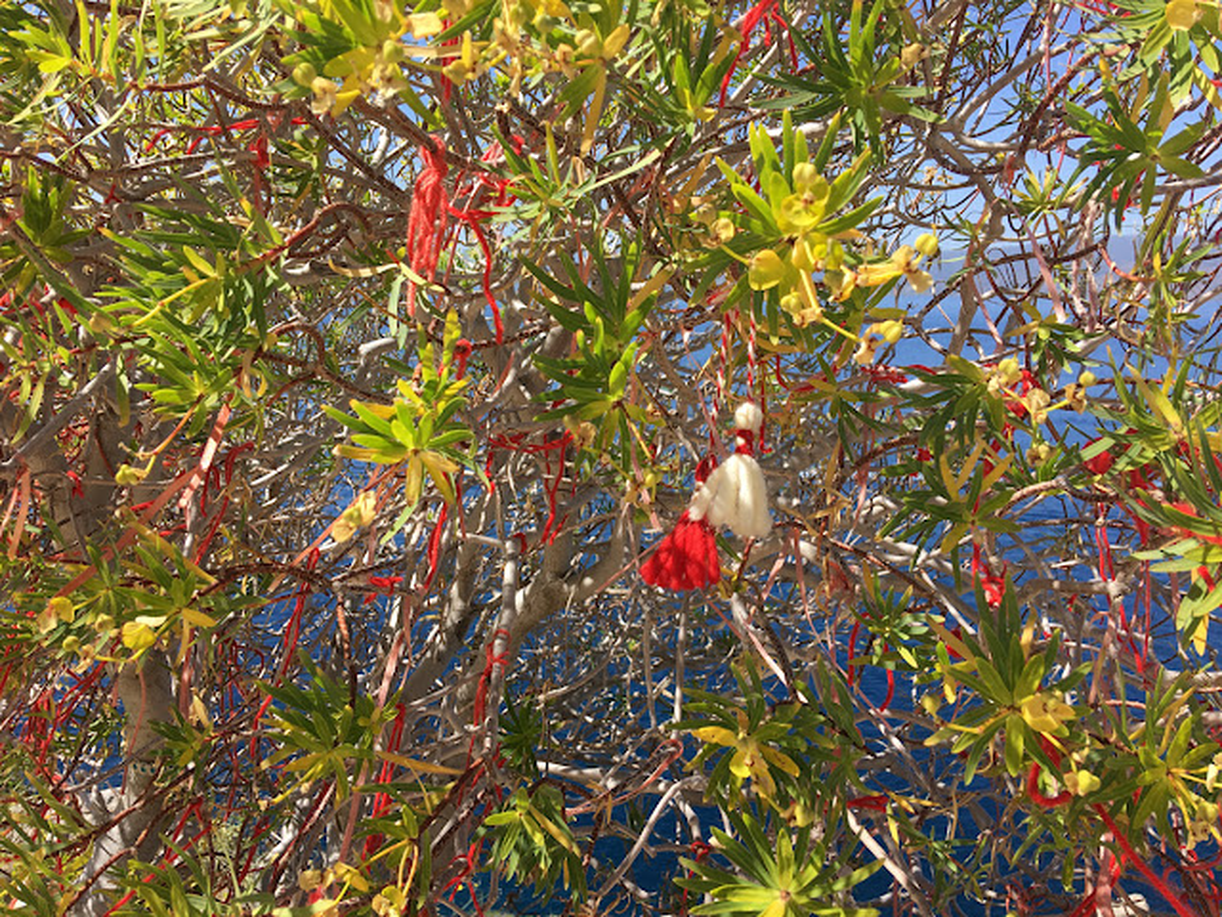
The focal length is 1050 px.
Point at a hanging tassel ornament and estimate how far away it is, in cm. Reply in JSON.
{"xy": [715, 511], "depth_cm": 46.4}
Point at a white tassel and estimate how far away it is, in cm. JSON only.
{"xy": [737, 486], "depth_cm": 45.6}
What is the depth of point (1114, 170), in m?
0.53
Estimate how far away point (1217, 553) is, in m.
0.47
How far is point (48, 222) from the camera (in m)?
0.60
